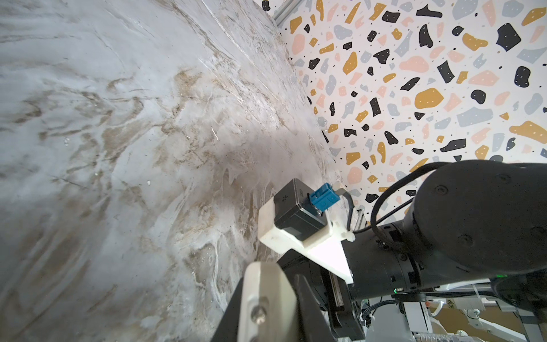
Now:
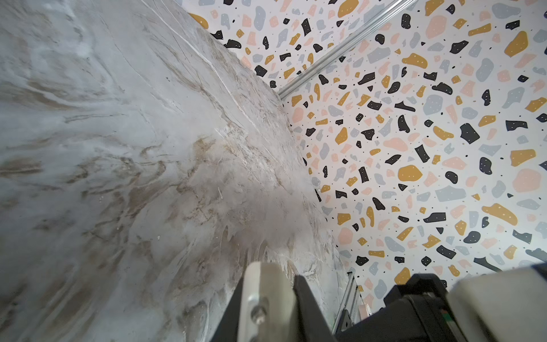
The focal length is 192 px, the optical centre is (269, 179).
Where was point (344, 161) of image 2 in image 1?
[354, 93]
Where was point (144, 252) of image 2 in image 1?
[134, 198]
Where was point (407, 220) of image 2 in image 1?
[421, 151]
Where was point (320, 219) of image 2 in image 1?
[328, 160]
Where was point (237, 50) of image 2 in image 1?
out of view
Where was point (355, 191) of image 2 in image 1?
[365, 127]
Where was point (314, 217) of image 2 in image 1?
[322, 158]
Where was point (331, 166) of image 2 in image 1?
[339, 102]
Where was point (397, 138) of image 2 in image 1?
[416, 56]
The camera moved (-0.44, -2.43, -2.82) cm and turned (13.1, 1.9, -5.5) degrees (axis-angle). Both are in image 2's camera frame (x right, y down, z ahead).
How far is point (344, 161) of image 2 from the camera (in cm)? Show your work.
Same point in image 1: (354, 93)
Lens distortion: small, but non-square pixels can throw off triangulation
Depth ≈ 73.2 cm
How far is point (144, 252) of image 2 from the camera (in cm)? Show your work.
Same point in image 1: (134, 198)
Lens distortion: small
Without the rotation = (134, 198) rotated by (-13.1, -1.9, 5.5) degrees = (115, 231)
Disparity in x = 115 - 144 = -29 px
Pixels from centre = 115 - 269 = -154 px
Depth = (focal length · move right - pixels from centre · move ahead) / disparity = (192 · (-0.44) - (-154) · (-2.82)) / (-29) = (-84.48 - 434.28) / (-29) = -518.76 / (-29) = 17.9 cm
